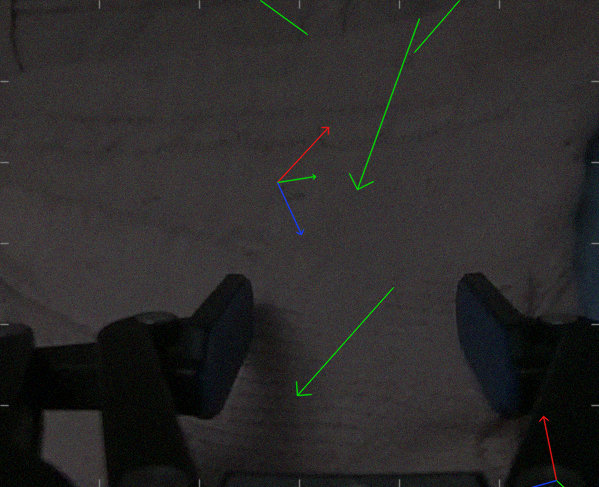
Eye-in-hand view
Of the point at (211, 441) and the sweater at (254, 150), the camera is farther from the sweater at (254, 150).
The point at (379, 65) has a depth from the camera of 24.7 cm.
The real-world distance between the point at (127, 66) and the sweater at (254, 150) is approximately 8.0 cm.
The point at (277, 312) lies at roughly 19.2 cm from the camera.
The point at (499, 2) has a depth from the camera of 24.4 cm.
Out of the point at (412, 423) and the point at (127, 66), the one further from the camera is the point at (127, 66).
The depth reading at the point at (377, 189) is 21.5 cm.
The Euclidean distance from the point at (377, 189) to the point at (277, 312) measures 5.4 cm.
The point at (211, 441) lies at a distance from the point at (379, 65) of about 15.1 cm.
